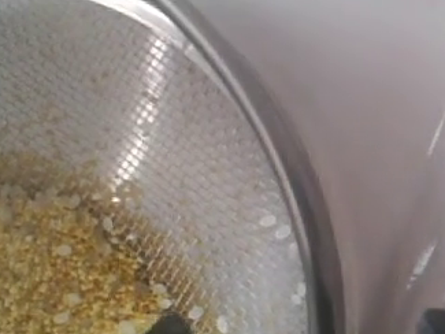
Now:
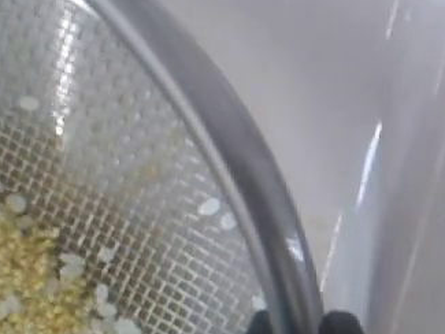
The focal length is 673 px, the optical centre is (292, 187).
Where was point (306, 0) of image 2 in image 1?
[376, 98]
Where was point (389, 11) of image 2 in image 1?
[442, 114]
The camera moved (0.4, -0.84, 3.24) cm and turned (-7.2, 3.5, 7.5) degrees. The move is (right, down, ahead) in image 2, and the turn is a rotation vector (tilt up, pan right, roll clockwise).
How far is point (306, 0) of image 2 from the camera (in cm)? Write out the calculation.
Match in image 1: (376, 98)
Lens distortion: small
Without the rotation = (376, 98) rotated by (7.2, -3.5, -7.5) degrees = (318, 3)
Parallax in x = 318 - 306 = 12 px
Pixels from centre = 318 - 292 = 26 px
Depth = (focal length × move right - pixels from centre × move ahead) / parallax = (673 × 0.4 - 26 × 3.24) / 12 = (269.2 - 84.24) / 12 = 184.96 / 12 = 15.4 cm
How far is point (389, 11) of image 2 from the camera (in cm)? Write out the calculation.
Match in image 1: (442, 114)
Lens distortion: small
Without the rotation = (442, 114) rotated by (7.2, -3.5, -7.5) degrees = (386, 12)
Parallax in x = 386 - 389 = -3 px, too small to triangulate
Depth by eye ≈ 14.1 cm
